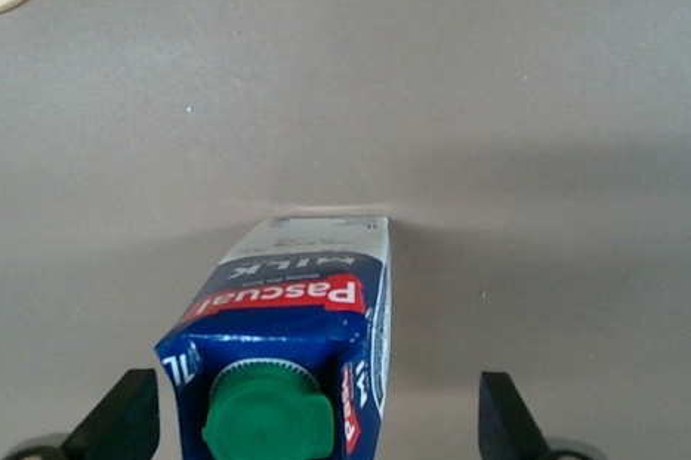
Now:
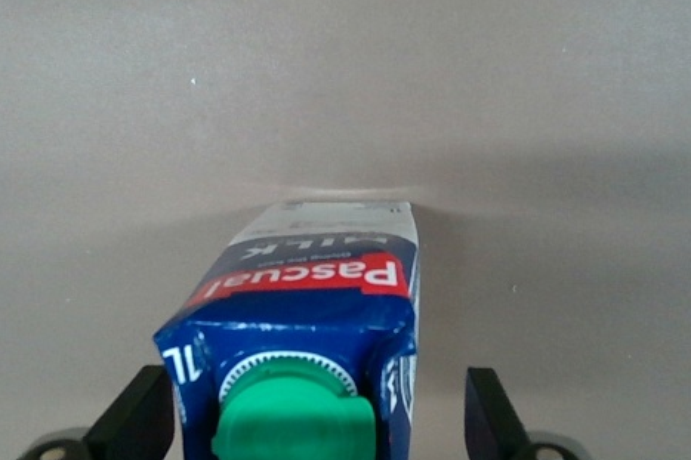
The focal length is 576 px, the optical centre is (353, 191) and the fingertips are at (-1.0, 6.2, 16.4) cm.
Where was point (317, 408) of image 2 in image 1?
[287, 403]
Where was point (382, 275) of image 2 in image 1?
[343, 294]
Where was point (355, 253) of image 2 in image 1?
[323, 274]
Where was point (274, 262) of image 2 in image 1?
[255, 282]
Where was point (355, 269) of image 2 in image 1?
[321, 289]
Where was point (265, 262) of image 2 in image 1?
[248, 282]
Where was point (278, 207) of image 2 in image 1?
[267, 224]
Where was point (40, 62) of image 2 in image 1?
[49, 93]
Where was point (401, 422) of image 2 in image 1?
[371, 416]
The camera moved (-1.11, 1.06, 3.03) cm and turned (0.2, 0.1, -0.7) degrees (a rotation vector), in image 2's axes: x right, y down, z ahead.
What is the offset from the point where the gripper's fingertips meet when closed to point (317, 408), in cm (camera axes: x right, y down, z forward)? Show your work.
Match in image 1: (287, 403)
Lens distortion: small
Corrected for the turn = (287, 403) rotated by (-0.2, -0.1, 0.7) degrees = (283, 404)
Disparity in x = 283 - 317 = -34 px
Pixels from centre = 283 - 353 = -70 px
Depth = (focal length * move right - pixels from centre * move ahead) / disparity = (576 * (-1.11) - (-70) * 3.03) / (-34) = (-639.36 - (-212.1)) / (-34) = -427.26 / (-34) = 12.6 cm
Right of the camera = (x - centre x) * depth / focal length = (317 - 353) * 12.6 / 576 = -0.8 cm
Down from the camera = (y - centre y) * depth / focal length = (408 - 191) * 12.6 / 576 = 4.7 cm
From the fingertips = (right, down, depth) - fingertips = (-0.8, 4.7, 12.6) - (-1.0, 6.2, 16.4) = (0.2, -1.5, -3.8) cm
Is that point where the fingertips would close? maybe
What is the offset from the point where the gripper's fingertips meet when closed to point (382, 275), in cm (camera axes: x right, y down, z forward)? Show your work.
Match in image 1: (343, 294)
Lens distortion: small
Corrected for the turn = (343, 294) rotated by (-0.2, -0.1, 0.7) degrees = (341, 296)
Disparity in x = 341 - 382 = -41 px
Pixels from centre = 341 - 353 = -12 px
Depth = (focal length * move right - pixels from centre * move ahead) / disparity = (576 * (-1.11) - (-12) * 3.03) / (-41) = (-639.36 - (-36.36)) / (-41) = -603 / (-41) = 14.7 cm
Right of the camera = (x - centre x) * depth / focal length = (382 - 353) * 14.7 / 576 = 0.7 cm
Down from the camera = (y - centre y) * depth / focal length = (275 - 191) * 14.7 / 576 = 2.1 cm
From the fingertips = (right, down, depth) - fingertips = (0.7, 2.1, 14.7) - (-1.0, 6.2, 16.4) = (1.7, -4.1, -1.7) cm
Is that point where the fingertips would close? no
